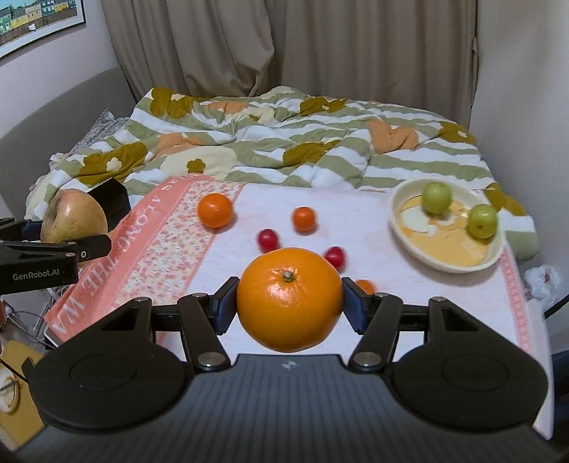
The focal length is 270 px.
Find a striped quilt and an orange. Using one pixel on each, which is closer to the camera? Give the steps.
Striped quilt: at (289, 137), depth ≈ 100.8 cm
Orange: at (289, 291), depth ≈ 11.1 cm
Comparison: 11.1 < 100.8
Answer: orange
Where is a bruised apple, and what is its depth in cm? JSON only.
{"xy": [74, 214], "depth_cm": 15.6}
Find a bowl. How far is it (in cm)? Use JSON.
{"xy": [411, 188], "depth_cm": 41.5}
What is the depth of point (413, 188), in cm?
41.5
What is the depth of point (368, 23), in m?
1.045
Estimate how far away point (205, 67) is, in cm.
128.3
